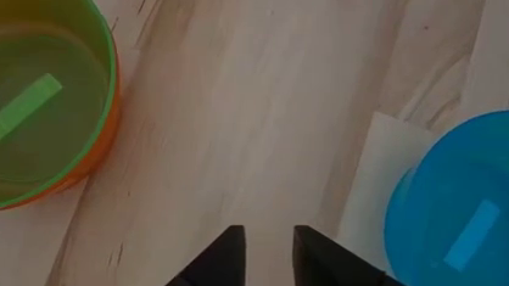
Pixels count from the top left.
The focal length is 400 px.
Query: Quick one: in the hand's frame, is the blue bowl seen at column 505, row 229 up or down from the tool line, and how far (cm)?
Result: 5.0 down
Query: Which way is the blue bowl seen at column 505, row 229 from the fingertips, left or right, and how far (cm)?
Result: 14.7 to the right
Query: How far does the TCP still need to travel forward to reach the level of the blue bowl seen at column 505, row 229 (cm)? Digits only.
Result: 10.8
